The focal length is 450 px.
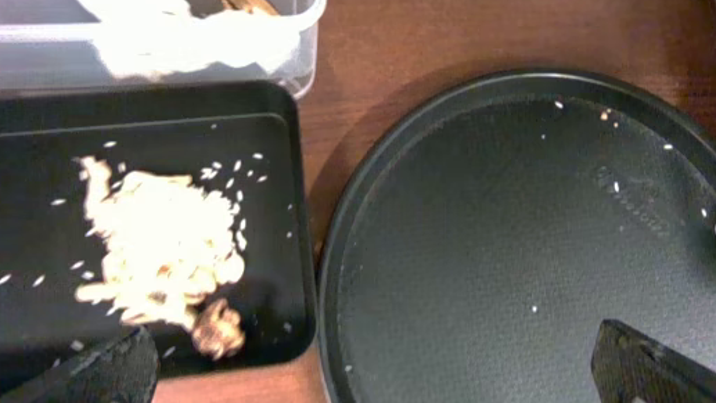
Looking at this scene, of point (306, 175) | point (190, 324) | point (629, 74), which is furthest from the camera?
point (629, 74)

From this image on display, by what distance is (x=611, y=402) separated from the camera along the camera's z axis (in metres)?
0.09

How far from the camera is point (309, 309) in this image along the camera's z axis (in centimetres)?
31.6

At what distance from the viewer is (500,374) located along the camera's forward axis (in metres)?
0.33

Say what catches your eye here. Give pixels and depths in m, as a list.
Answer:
- beige food scraps (157, 243): 0.312 m
- crumpled white tissue (172, 33): 0.248 m

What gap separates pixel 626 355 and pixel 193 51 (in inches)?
11.20

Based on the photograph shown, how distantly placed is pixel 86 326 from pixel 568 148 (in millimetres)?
376

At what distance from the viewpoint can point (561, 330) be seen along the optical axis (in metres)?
0.33

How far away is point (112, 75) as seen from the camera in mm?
319

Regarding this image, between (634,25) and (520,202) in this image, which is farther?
(634,25)

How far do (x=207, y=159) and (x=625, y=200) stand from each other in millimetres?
327

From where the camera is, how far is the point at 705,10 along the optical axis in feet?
1.26

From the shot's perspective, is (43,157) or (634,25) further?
(634,25)

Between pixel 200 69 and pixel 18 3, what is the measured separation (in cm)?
15.8

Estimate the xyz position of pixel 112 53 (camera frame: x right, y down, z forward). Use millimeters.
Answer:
(-152, -92, 282)

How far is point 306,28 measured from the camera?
25.0 centimetres

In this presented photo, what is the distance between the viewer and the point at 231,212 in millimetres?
329

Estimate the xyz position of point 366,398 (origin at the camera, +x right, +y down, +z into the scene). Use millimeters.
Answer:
(6, 137, 317)
